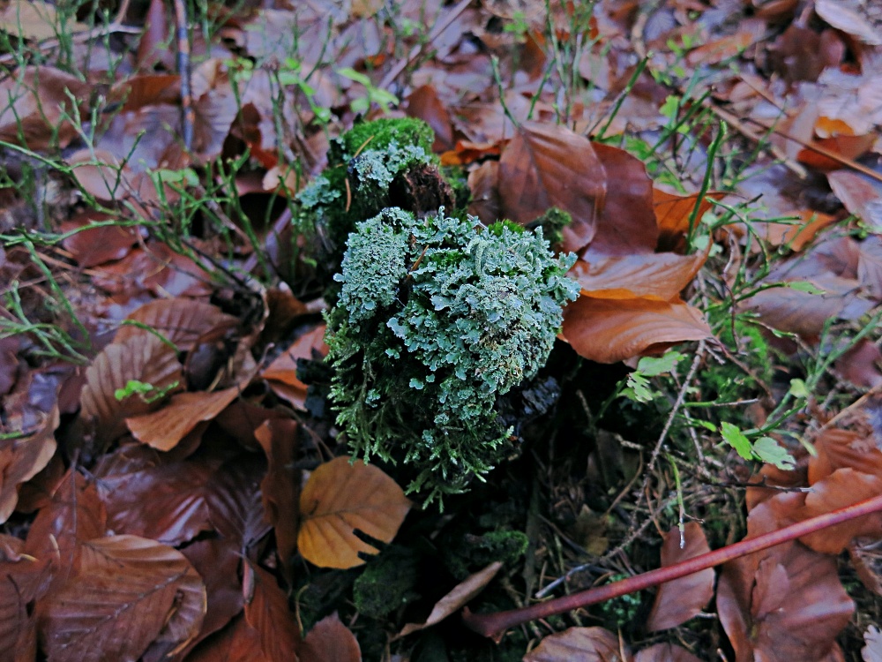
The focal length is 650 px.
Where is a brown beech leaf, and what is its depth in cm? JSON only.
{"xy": [280, 484], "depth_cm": 33.0}
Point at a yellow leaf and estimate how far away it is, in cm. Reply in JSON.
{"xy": [347, 512], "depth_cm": 31.5}
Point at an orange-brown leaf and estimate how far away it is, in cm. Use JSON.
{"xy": [629, 327], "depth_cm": 28.0}
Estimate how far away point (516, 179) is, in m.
0.345
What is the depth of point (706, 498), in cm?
33.4
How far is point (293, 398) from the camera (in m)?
0.360
